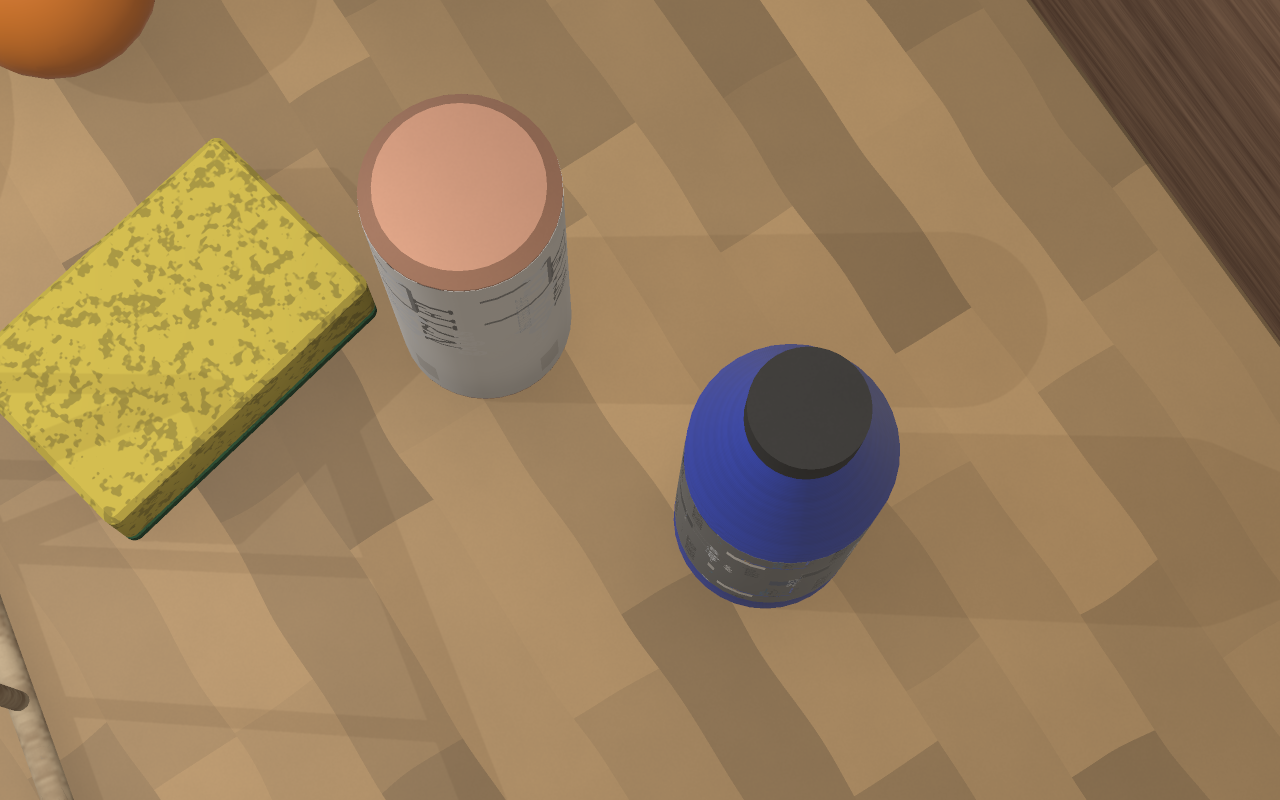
Prompt: What's the camera depth reading for the bottle at [782, 473]? Reply in plain English.
Response: From the lens, the bottle at [782, 473] is about 533 millimeters away.

Prompt: Distance of the spot at pixel [82, 449] relative to the can at [470, 242]? Reply in plain English.
Response: Between the can at [470, 242] and the spot at pixel [82, 449], the distance is 160 millimeters.

Prompt: How much farther from the viewer is the sponge at [176, 338] than the can at [470, 242]? Reply in plain English.
Response: The distance from the camera to the sponge at [176, 338] exceeds that to the can at [470, 242] by 98 millimeters.

Prompt: Camera distance of the spot at pixel [537, 304]? Reply in plain English.
Response: Looking through the camera, the spot at pixel [537, 304] is about 604 millimeters away.

Prompt: In this picture, how far from the camera is the spot at pixel [819, 242]? Reply in plain English.
Response: The range from the camera to the spot at pixel [819, 242] is 700 millimeters.

Prompt: What's the camera depth reading for the spot at pixel [97, 423]? Reply in plain English.
Response: The range from the camera to the spot at pixel [97, 423] is 651 millimeters.

